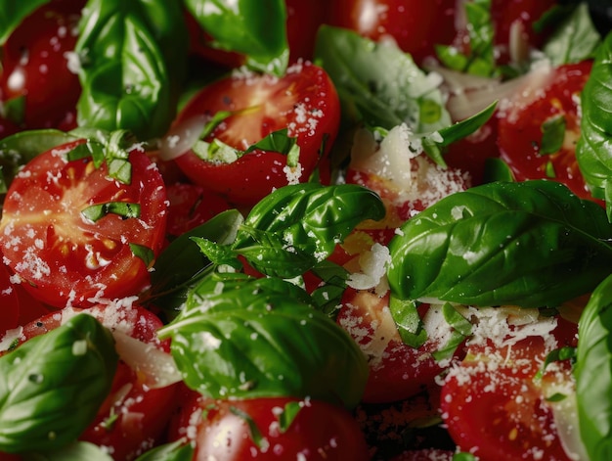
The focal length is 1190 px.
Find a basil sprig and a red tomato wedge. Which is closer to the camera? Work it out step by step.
Basil sprig: pixel (263, 345), depth ≈ 22.0 cm
Red tomato wedge: pixel (254, 123), depth ≈ 27.0 cm
Comparison: 22.0 < 27.0
Closer to the camera: basil sprig
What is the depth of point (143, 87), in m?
0.279
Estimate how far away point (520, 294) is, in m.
0.232
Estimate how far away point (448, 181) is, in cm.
26.4
